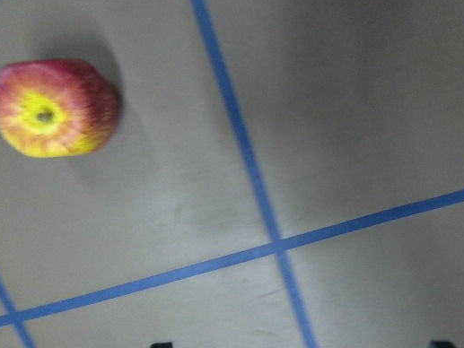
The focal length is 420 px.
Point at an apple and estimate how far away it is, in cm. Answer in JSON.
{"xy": [56, 108], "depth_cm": 25.2}
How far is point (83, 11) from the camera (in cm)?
29.3
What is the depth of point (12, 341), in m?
0.368
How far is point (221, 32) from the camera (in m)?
0.300
